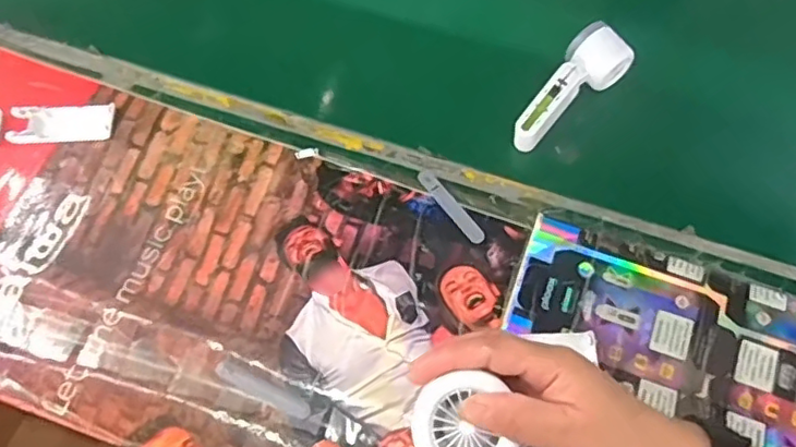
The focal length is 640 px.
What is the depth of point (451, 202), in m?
0.647
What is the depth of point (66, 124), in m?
0.670
